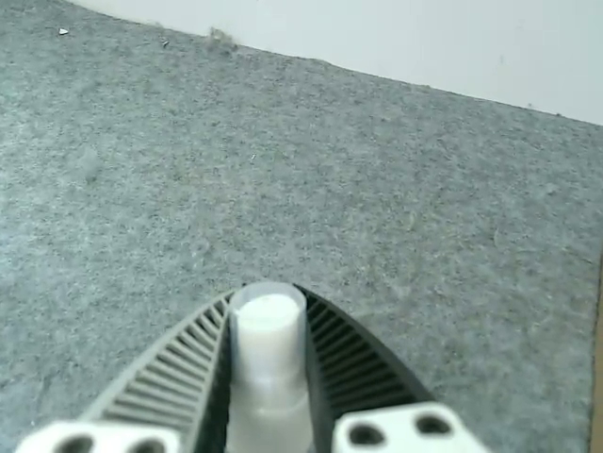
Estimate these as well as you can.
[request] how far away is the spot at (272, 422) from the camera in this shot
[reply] around 11.9 cm
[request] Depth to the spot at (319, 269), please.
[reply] around 27.0 cm
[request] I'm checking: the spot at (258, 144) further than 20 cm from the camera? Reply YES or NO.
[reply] YES
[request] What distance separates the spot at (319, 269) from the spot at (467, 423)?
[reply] around 11.6 cm
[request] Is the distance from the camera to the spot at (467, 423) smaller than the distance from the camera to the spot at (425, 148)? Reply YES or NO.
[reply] YES
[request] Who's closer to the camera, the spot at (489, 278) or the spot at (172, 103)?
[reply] the spot at (489, 278)
